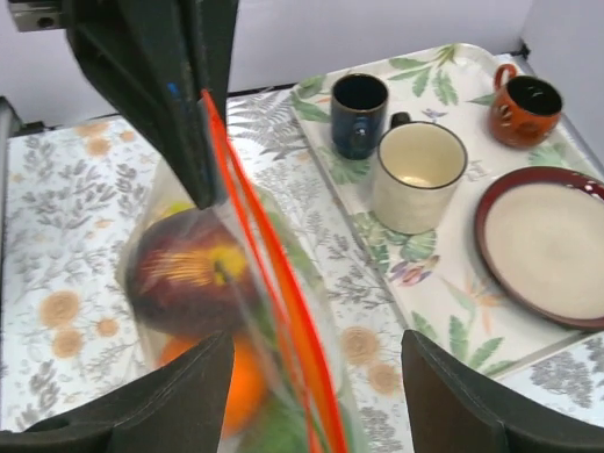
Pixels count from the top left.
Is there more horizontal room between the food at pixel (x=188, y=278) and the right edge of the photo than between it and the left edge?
Yes.
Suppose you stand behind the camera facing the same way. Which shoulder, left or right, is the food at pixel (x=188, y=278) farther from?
Right.
